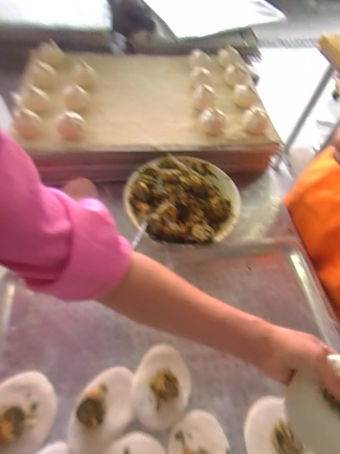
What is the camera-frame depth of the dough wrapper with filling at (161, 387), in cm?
38.1
